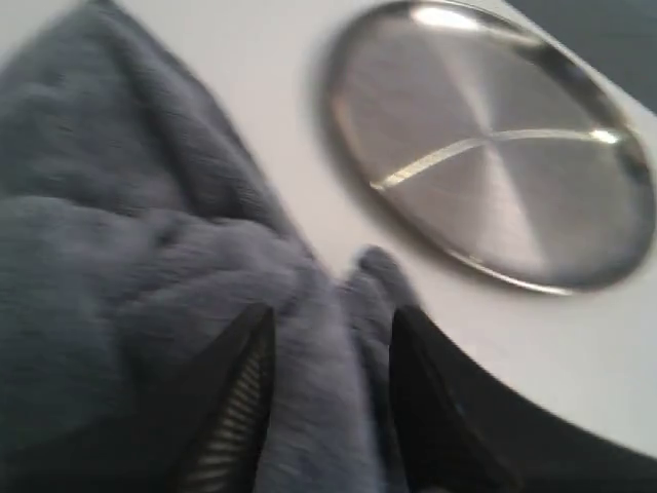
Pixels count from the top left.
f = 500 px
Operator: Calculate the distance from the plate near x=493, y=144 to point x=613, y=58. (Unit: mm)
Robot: 634
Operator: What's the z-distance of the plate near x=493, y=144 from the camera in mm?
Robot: 383
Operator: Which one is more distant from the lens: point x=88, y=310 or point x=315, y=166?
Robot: point x=315, y=166
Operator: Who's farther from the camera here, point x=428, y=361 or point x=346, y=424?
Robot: point x=346, y=424
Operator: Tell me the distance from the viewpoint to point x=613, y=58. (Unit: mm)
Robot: 859
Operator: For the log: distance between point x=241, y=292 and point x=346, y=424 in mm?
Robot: 53
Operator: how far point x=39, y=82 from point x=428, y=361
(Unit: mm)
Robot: 285
